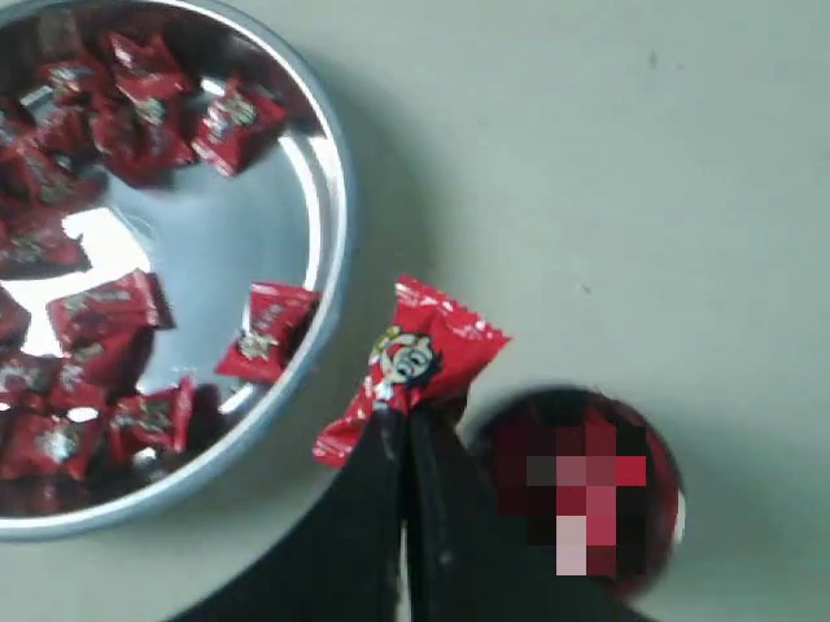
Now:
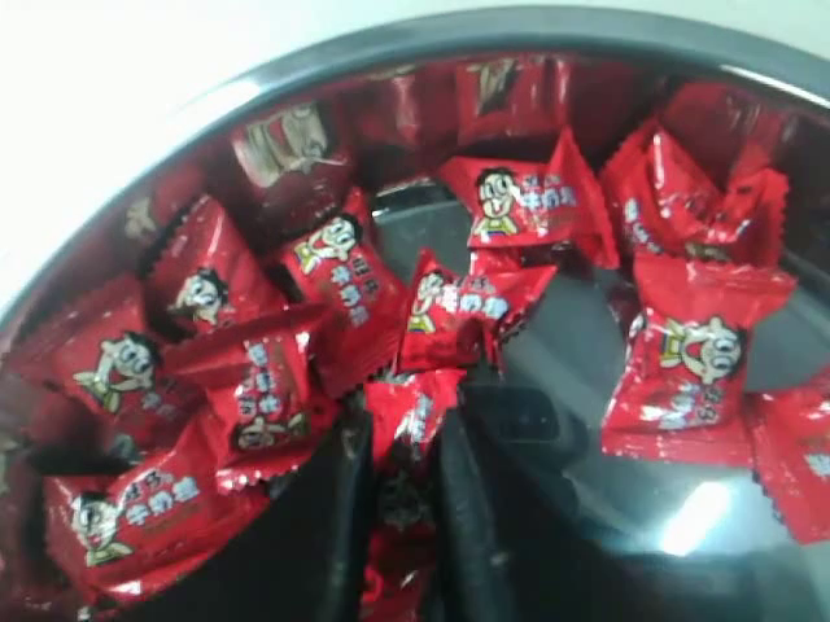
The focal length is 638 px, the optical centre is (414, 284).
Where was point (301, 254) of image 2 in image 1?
out of view
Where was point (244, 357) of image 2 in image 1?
out of view
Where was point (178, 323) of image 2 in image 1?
out of view
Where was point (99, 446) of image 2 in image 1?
out of view
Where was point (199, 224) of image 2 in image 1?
out of view
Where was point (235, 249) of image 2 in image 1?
out of view
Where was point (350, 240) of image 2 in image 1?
out of view
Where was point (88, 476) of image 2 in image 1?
out of view
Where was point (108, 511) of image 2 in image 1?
out of view
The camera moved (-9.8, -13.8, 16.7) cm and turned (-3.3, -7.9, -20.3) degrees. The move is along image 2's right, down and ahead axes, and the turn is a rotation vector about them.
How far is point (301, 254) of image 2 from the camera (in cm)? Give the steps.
Same point in image 1: out of view, so can't triangulate
Depth: about 13.8 cm
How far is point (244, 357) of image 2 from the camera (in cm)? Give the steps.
Same point in image 1: out of view, so can't triangulate
Depth: about 13.0 cm
